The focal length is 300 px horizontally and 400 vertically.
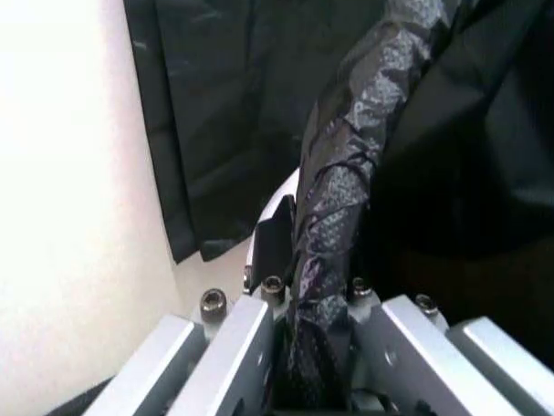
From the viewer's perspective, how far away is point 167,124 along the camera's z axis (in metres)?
0.276

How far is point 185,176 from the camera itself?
298 millimetres

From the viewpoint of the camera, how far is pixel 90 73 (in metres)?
0.249

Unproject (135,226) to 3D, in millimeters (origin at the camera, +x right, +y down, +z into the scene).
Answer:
(-160, 16, 332)

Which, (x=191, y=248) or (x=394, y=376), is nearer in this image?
(x=394, y=376)

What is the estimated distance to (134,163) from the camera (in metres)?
0.301

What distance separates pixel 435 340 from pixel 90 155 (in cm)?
30.1

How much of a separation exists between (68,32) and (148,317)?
0.274 metres

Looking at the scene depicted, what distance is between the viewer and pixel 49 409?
36.8cm

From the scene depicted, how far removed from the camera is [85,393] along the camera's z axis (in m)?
0.387

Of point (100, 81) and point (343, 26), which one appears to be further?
point (343, 26)

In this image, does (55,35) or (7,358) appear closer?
(55,35)

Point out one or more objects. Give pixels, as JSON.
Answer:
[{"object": "garbage bag", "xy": [349, 176]}]

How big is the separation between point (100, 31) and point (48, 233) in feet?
0.499

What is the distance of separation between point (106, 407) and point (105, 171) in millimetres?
269

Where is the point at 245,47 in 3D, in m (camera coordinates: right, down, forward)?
(-0.030, -0.113, 0.280)

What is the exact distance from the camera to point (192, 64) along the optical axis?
26.0 centimetres

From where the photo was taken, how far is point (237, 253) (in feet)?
1.467
